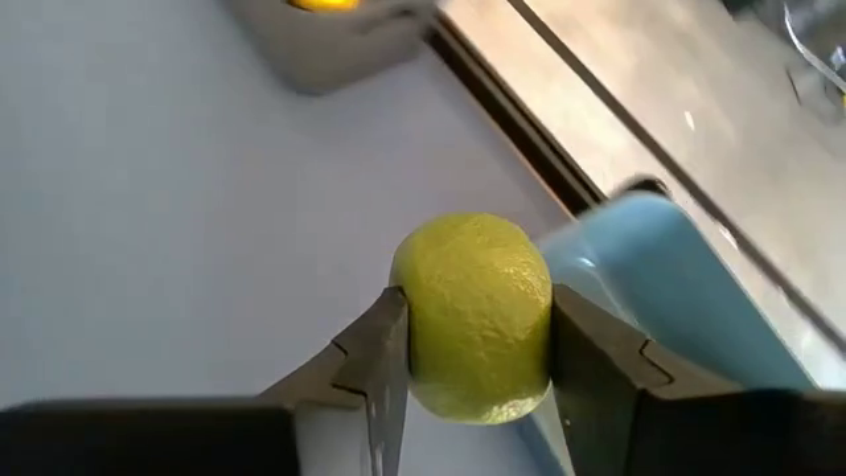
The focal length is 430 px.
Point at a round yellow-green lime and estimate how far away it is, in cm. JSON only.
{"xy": [468, 270], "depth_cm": 9.4}
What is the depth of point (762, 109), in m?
1.913
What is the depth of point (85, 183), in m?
0.260
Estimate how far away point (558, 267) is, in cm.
31.2
